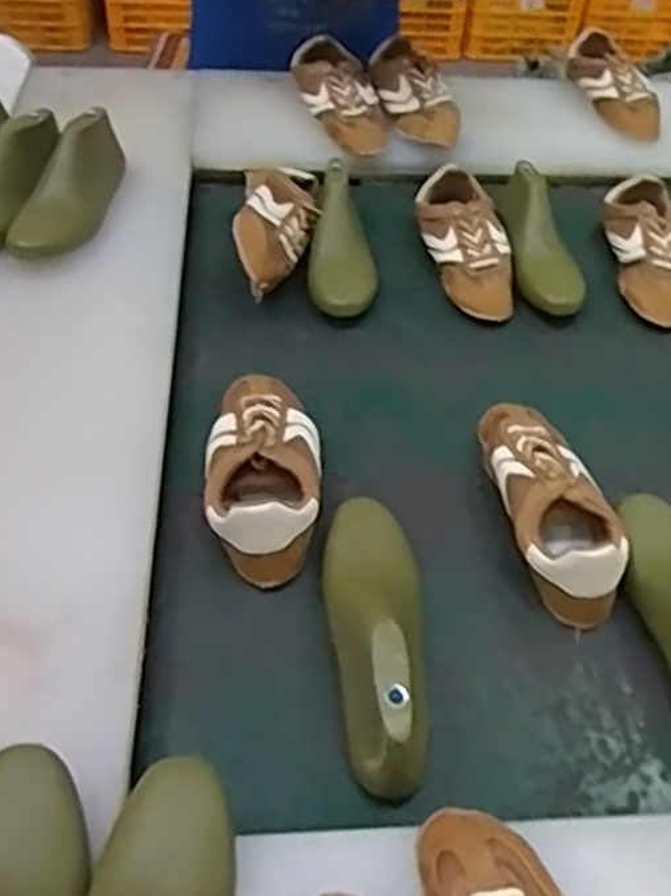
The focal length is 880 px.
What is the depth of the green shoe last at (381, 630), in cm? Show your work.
Endpoints: (364, 497), (389, 801)
Actual size: about 23.3 cm
Size in pixels = sqrt((389 - 364)^2 + (801 - 497)^2) = 305 px
Distance from the camera = focal length * actual size / size in pixels = 880 * 23.3 / 305 = 67.2 cm
